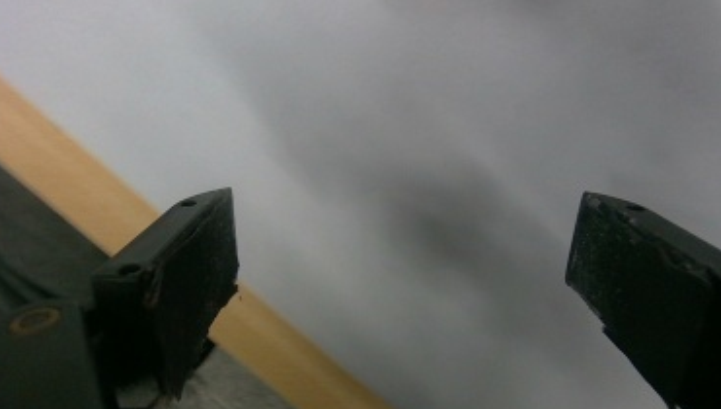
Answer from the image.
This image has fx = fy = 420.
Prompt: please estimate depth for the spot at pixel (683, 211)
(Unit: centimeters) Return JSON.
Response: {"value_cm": 13.0}

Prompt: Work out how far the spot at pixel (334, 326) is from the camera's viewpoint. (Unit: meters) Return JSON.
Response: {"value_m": 0.162}

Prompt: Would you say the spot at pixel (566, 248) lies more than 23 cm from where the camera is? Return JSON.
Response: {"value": false}

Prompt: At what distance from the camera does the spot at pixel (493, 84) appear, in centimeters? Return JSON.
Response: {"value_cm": 12.4}

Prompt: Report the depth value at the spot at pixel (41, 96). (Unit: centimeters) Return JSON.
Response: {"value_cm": 14.4}

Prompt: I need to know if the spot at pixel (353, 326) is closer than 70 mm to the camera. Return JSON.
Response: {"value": false}

